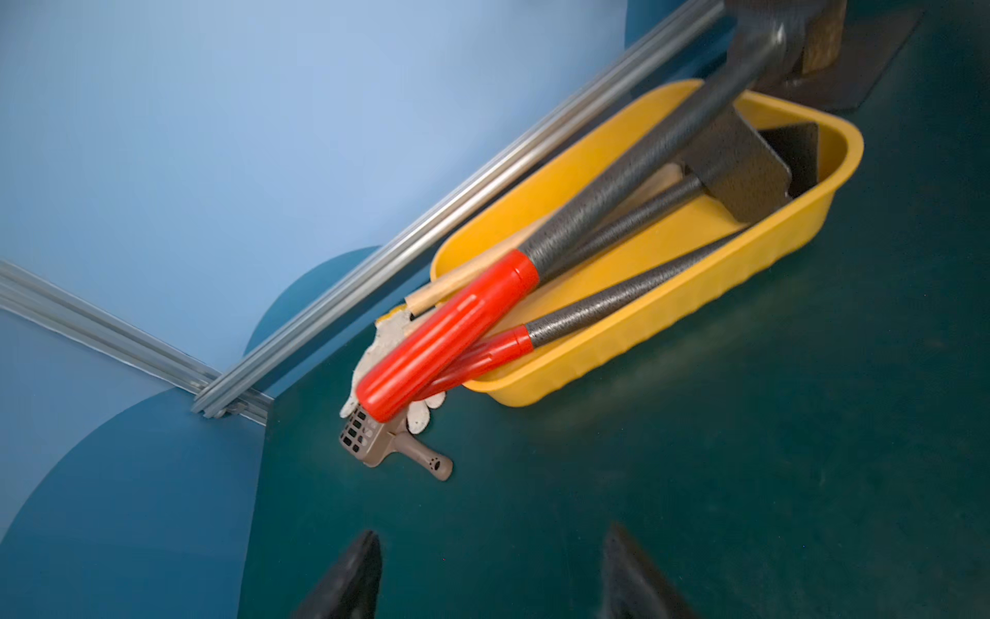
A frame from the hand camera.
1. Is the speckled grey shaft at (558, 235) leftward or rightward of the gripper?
right
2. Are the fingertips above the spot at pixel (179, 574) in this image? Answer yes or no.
yes
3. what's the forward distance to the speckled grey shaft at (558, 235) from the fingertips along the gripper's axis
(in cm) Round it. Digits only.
13
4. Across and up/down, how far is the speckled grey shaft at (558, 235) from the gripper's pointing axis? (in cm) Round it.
right 4; up 5
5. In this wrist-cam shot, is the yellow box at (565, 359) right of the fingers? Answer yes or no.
yes
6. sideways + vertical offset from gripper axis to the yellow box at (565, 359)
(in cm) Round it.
right 6; down 6
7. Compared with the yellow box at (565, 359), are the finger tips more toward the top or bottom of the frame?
bottom
